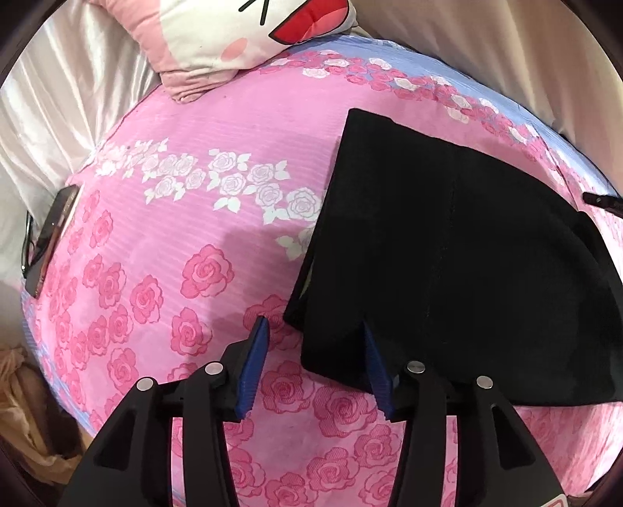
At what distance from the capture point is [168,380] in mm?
119

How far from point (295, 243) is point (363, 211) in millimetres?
49

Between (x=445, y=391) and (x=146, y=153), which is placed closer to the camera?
(x=445, y=391)

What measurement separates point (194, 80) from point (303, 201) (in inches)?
9.93

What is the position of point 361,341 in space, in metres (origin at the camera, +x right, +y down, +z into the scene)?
(0.023, 0.037, 0.110)

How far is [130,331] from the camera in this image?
0.424 feet

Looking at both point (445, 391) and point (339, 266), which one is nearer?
point (445, 391)

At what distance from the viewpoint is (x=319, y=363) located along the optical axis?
0.109 meters

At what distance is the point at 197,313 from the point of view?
0.136 m

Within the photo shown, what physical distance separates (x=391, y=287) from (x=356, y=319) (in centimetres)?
2.5

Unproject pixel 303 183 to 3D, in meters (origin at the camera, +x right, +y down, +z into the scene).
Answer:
(-0.007, -0.058, 0.172)

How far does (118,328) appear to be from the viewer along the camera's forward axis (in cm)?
12.9

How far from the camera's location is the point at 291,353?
128mm

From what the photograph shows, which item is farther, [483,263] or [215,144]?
[215,144]

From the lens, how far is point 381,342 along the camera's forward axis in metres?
0.090

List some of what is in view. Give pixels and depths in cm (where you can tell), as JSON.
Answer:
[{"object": "phone", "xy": [51, 242]}, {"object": "black pants", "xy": [447, 249], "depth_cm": 12.7}, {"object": "pink rose bedspread", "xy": [203, 218], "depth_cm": 16.1}]

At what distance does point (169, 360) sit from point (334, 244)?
0.124 metres

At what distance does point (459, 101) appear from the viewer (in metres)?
0.239
